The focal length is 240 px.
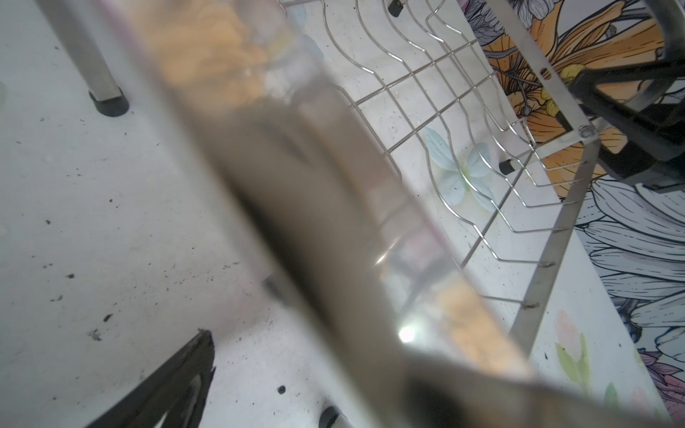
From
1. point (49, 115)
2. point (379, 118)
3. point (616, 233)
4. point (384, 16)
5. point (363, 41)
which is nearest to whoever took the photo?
point (49, 115)

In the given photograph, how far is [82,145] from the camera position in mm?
136

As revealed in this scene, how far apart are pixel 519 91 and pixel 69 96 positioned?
539 millimetres

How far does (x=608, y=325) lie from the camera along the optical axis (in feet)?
0.96

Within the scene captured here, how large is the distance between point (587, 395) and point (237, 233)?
0.37 meters

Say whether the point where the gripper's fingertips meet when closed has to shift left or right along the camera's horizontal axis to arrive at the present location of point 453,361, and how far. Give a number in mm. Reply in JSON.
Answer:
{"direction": "right", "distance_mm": 86}

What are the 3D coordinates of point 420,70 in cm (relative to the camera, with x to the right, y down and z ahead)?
(9.9, -14.5, 27.6)

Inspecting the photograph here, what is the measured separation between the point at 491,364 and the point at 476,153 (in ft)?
0.84

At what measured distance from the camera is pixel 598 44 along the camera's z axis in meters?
0.32

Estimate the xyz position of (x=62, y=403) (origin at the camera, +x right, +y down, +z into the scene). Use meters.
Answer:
(-0.121, 0.083, 0.107)

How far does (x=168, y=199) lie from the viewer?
0.14 meters

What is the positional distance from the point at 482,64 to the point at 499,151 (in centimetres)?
13.5

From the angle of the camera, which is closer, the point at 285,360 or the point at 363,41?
the point at 285,360

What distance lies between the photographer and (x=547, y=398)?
219mm

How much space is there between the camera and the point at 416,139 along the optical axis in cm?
24.3

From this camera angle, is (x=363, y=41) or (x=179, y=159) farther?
(x=363, y=41)

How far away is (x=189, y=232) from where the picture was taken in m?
0.14

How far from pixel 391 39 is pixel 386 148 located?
13.7cm

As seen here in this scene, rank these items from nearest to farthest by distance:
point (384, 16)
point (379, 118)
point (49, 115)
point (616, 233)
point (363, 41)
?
point (49, 115)
point (379, 118)
point (363, 41)
point (384, 16)
point (616, 233)

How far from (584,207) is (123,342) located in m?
0.55

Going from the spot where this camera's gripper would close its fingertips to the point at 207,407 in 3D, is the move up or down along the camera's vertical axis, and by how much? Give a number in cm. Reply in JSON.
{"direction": "down", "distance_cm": 4.8}

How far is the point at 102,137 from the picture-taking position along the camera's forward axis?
0.14 m

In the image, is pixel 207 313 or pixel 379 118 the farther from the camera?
pixel 379 118

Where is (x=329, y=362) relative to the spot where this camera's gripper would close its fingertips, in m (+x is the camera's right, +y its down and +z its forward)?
(-0.002, 0.044, 0.061)

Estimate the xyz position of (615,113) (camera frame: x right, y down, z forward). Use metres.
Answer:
(0.207, -0.063, 0.177)

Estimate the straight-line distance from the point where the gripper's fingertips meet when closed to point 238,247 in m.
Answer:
0.09

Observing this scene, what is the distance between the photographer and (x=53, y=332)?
0.11 metres
